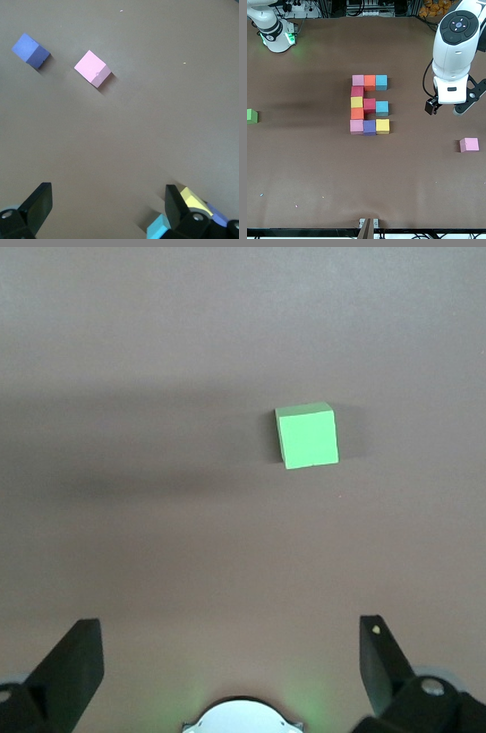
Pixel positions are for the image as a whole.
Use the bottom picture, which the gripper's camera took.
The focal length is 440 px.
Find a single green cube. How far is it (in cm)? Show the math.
Location: (306, 435)
Edges: (303, 404), (311, 466)
Span in the image = √((311 − 303)² + (466 − 404)²) = 63 px
Actual span ≈ 7.1 cm
Depth = focal length × actual span / span in the image = 440 × 7.1 / 63 = 49.6 cm
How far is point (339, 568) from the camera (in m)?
0.592
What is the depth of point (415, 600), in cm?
60.7
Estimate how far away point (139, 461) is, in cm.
54.7
